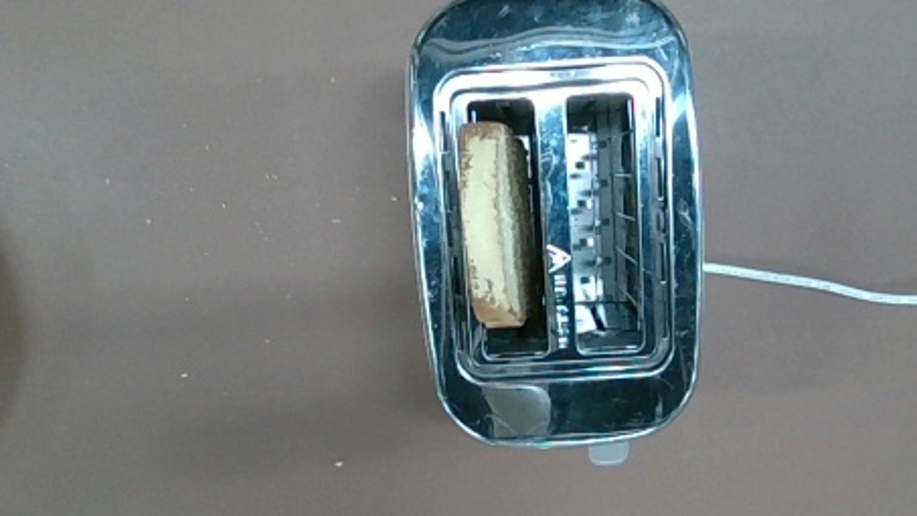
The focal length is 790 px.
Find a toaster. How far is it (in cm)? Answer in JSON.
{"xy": [555, 29], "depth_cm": 40.1}
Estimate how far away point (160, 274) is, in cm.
60.9
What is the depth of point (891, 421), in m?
0.63
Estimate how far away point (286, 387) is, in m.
0.63
